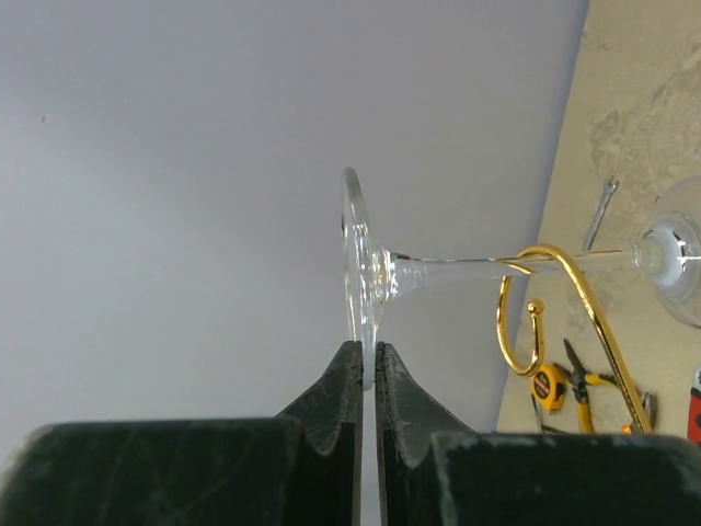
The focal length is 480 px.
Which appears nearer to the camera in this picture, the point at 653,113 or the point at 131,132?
the point at 653,113

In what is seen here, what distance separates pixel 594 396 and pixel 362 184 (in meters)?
0.42

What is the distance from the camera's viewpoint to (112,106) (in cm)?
60.9

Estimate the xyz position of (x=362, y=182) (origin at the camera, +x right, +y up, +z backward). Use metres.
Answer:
(0.017, 0.115, -0.683)

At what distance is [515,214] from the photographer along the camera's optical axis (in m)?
0.73

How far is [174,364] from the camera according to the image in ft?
2.33

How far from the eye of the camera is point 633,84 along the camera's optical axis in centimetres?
56.0

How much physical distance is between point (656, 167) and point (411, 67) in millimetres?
335

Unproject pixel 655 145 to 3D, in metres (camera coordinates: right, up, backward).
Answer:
(0.349, 0.135, -0.522)

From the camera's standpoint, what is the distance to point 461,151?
694 mm

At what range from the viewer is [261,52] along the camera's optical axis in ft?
2.03

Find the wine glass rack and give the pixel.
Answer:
(597, 312)

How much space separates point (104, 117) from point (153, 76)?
8.1 centimetres

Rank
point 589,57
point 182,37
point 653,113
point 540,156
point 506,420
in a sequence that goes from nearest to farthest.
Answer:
point 653,113 < point 182,37 < point 589,57 < point 540,156 < point 506,420

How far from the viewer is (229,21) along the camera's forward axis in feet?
1.98

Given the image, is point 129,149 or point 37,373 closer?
point 129,149

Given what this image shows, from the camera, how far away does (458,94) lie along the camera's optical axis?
0.67m
